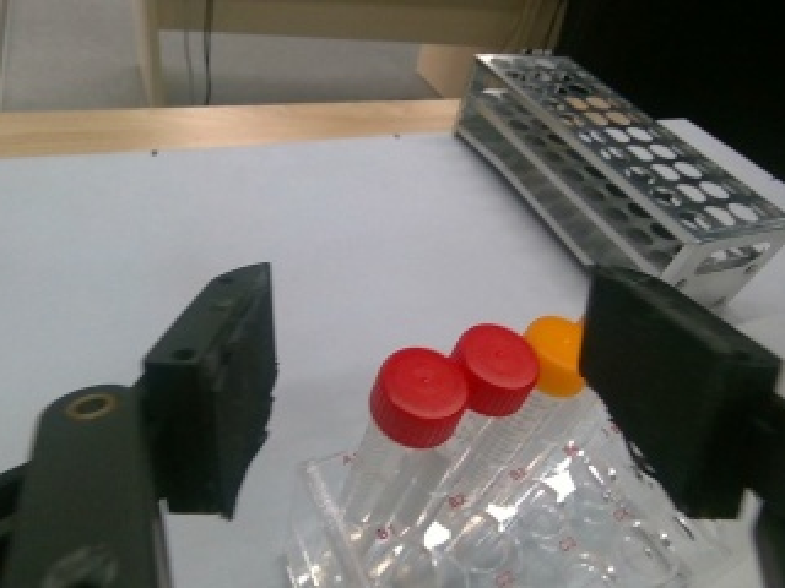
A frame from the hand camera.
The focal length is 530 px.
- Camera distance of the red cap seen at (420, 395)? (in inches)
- Maybe 4.5 inches.
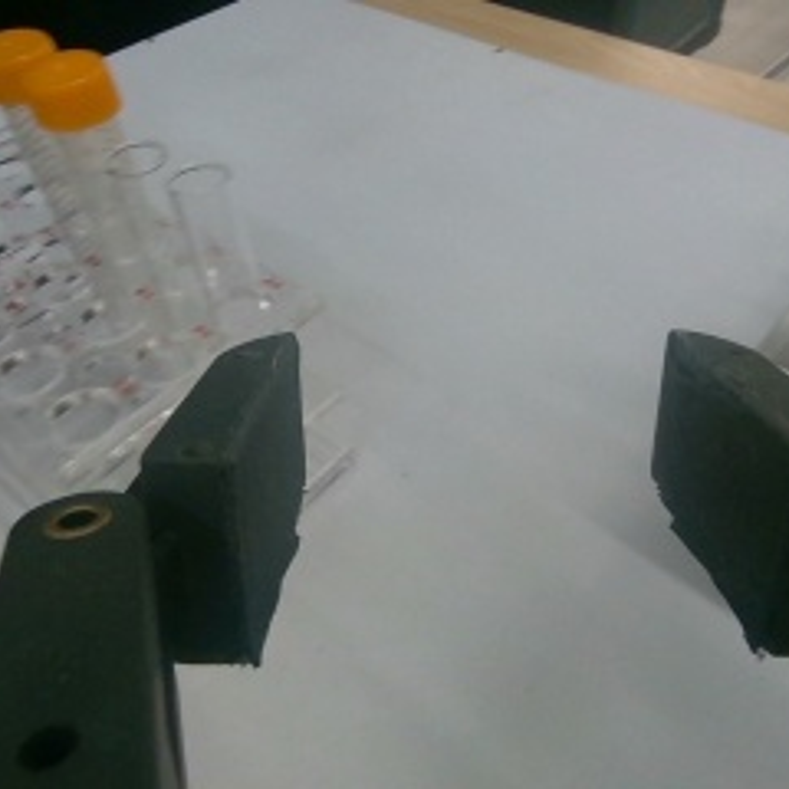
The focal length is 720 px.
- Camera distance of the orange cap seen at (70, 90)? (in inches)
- Maybe 6.5 inches.
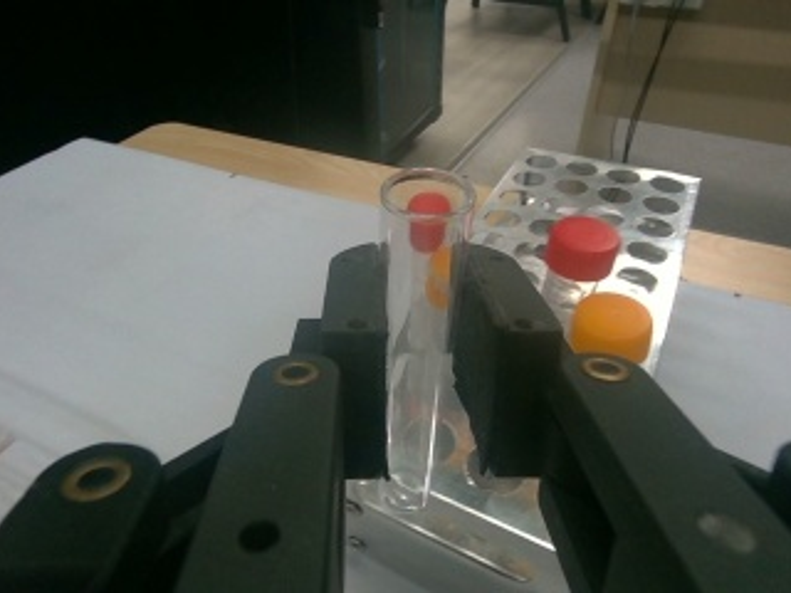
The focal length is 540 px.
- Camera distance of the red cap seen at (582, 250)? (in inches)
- Maybe 7.9 inches.
